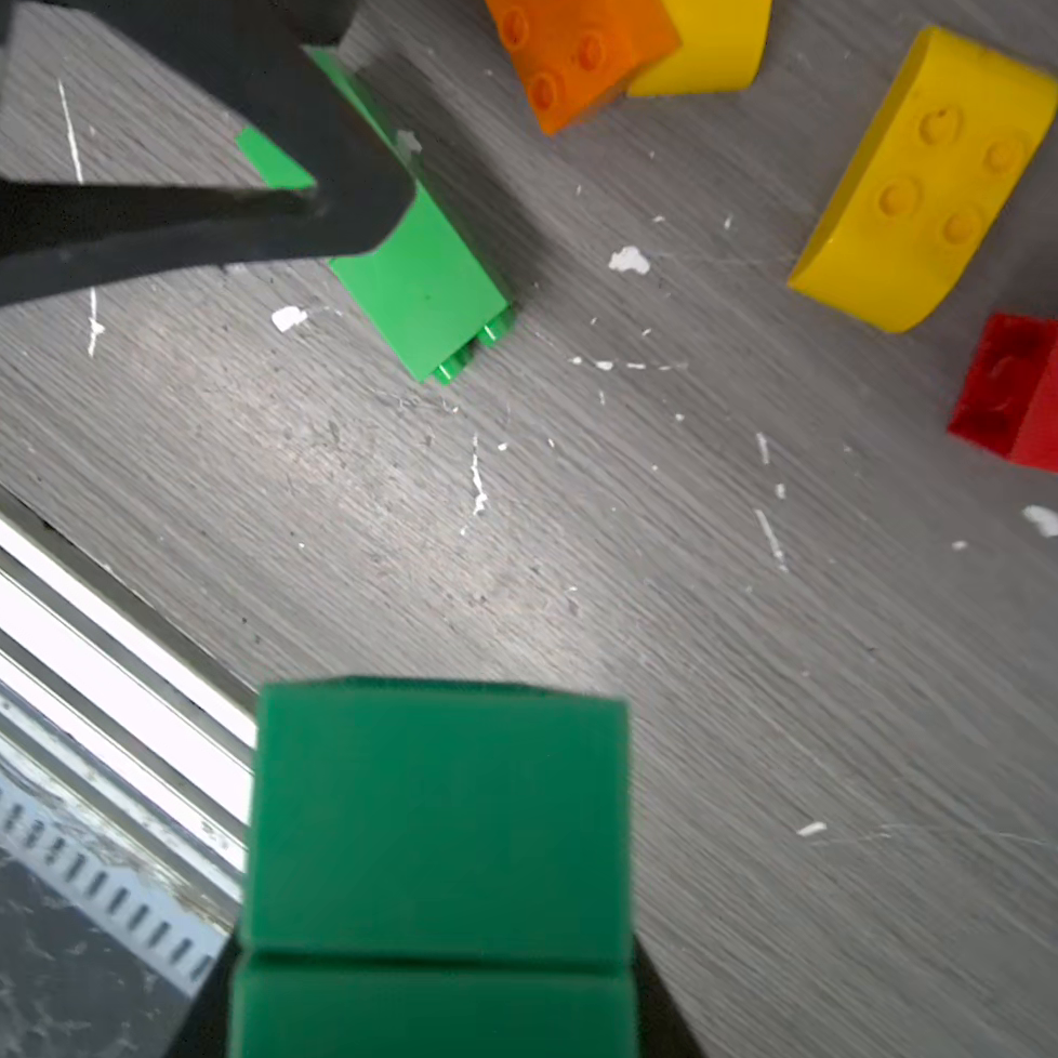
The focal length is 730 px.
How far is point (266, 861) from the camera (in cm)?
6.3
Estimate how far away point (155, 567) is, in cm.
26.7
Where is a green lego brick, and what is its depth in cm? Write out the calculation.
Location: (436, 796)
Endpoints: (252, 814), (628, 830)
Size in pixels = √((628 − 252)² + (830 − 814)²) = 376 px
Actual size ≈ 3.3 cm
Depth = focal length × actual size / size in pixels = 730 × 3.3 / 376 = 6.4 cm
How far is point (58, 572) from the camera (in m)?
0.275
